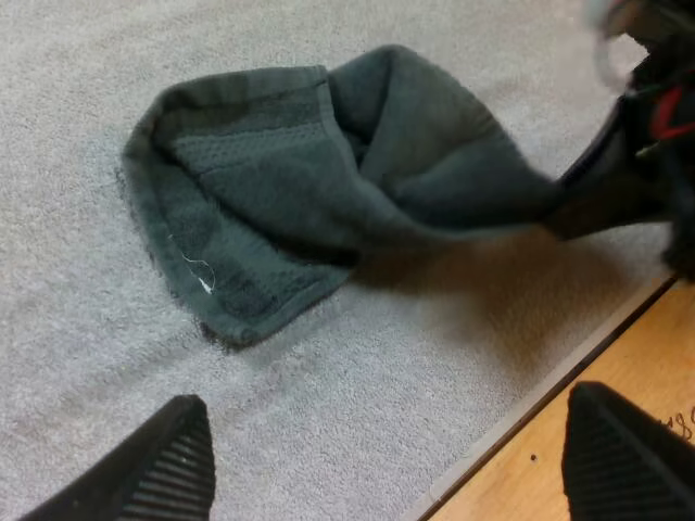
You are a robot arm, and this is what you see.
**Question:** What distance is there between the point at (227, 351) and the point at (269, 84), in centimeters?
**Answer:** 17.7 cm

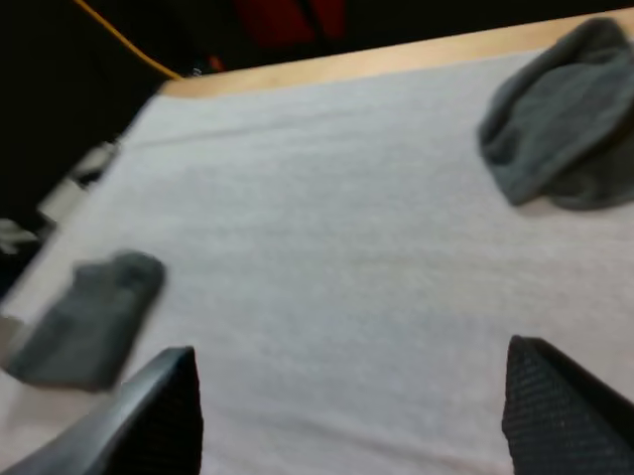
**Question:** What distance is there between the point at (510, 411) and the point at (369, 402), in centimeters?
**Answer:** 37.3 cm

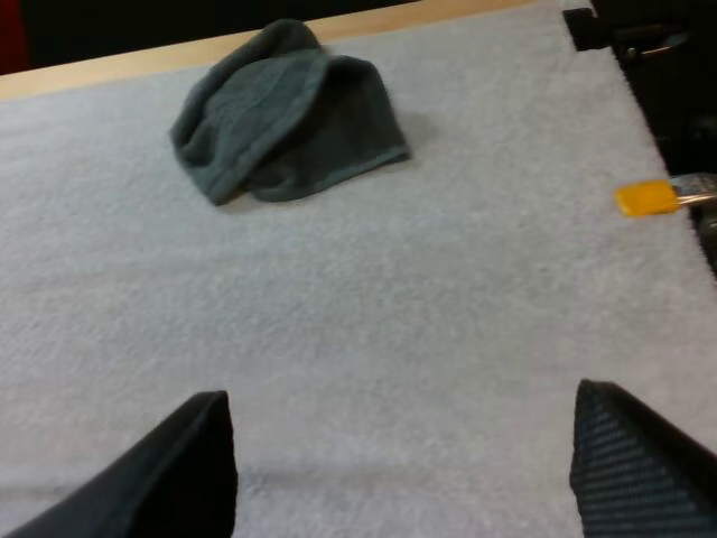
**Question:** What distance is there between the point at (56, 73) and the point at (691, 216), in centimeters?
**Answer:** 68.7 cm

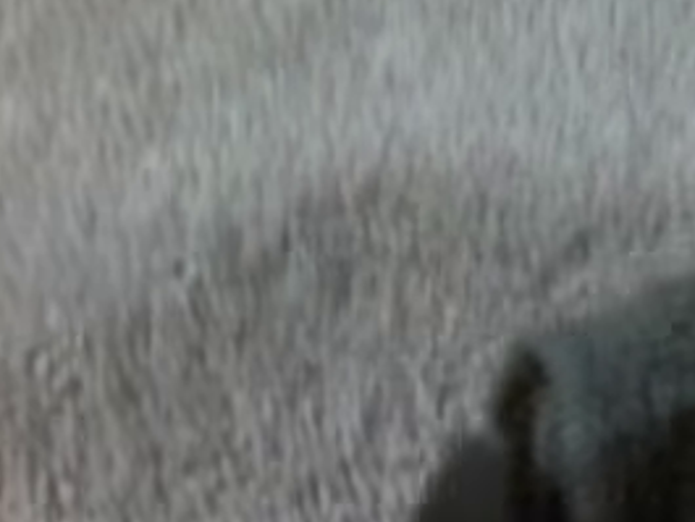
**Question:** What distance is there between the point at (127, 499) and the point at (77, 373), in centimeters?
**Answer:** 1.6 cm

